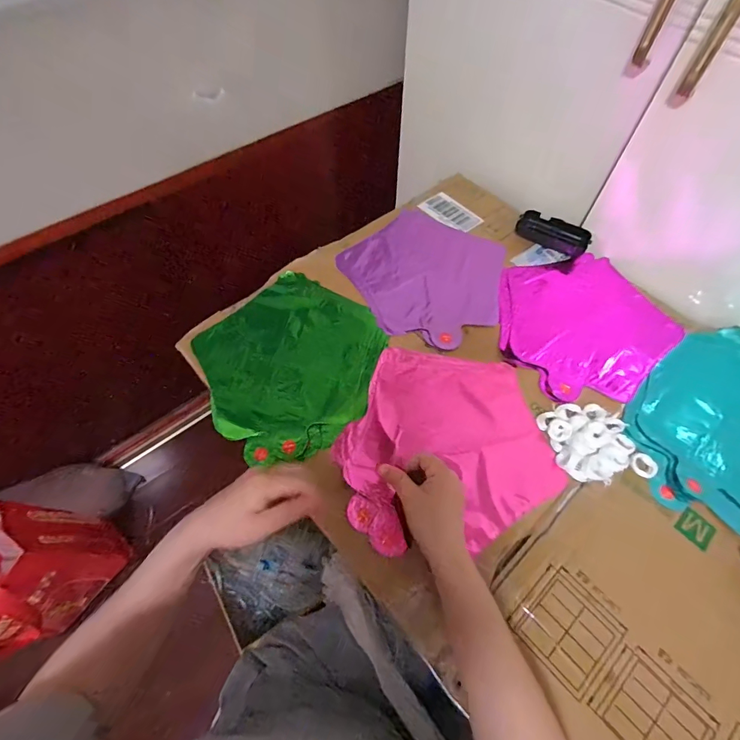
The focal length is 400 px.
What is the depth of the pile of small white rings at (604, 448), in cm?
46.2
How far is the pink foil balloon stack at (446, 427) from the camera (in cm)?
46.6
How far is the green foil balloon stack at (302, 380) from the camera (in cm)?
51.6
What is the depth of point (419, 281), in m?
0.587
